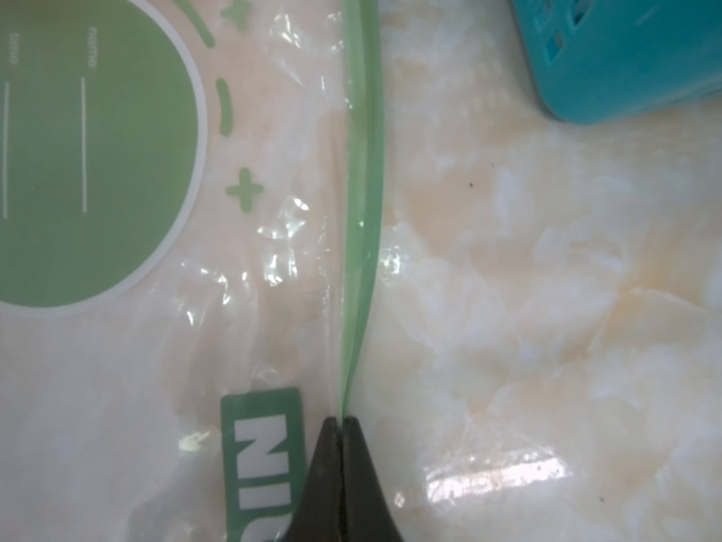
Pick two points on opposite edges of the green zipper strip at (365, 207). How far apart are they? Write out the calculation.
Physical size ≈ 1.2 cm
Opposite edges: (346, 207), (382, 208)
Size in the image = √((382 − 346)² + (208 − 207)²) = 36 px
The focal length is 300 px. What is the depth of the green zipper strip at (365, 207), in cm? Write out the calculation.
Depth = focal length × physical size / size in the image = 300 × 1.2 / 36 = 10.0 cm
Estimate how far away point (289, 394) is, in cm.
9.7
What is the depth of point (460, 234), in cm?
10.3
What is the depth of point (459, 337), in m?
0.100
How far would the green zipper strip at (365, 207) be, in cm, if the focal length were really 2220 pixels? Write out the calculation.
Depth = focal length × physical size / size in the image = 2220 × 1.2 / 36 = 74.0 cm
